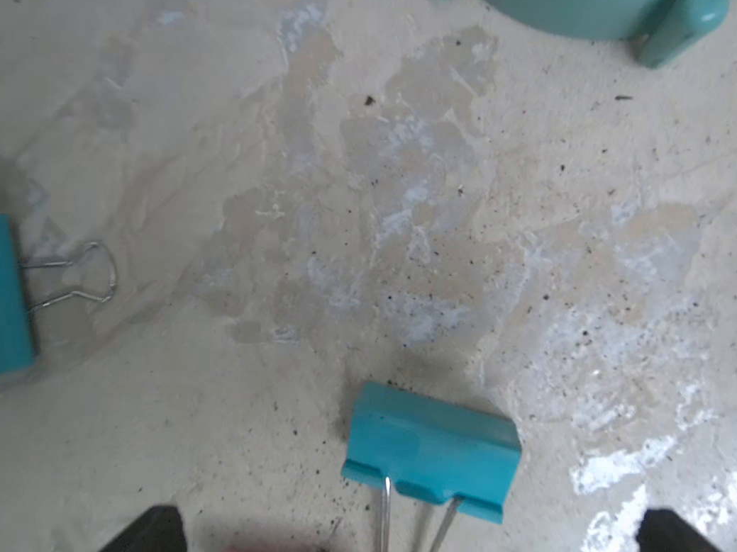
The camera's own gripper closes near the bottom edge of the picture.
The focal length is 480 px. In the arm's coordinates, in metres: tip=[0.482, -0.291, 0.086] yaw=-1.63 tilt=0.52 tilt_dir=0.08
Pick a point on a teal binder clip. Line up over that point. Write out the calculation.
Teal binder clip: pixel (430, 449)
Where the gripper would land: (428, 452)
Gap right in the image: about 0.001 m
Gap up in the image: about 0.000 m
Image right, in the arm's axes = (cos(yaw), sin(yaw)) = (cos(-1.63), sin(-1.63)) = (-0.059, -0.998)
Image up, in the arm's axes = (-sin(yaw), cos(yaw)) = (0.998, -0.059)
Move = gap right * image right + gap up * image up = 0.001 * (-0.059, -0.998) + 0.000 * (0.998, -0.059) = (0.000, -0.001) m
Target = tip + move = (0.482, -0.291) + (0.000, -0.001) = (0.482, -0.292) m
Distance to move = sqrt(0.000^2 + (-0.001)^2) = 0.001 m
Lined up to begin with (within 0.02 m)? 0.001 < 0.02, so yes
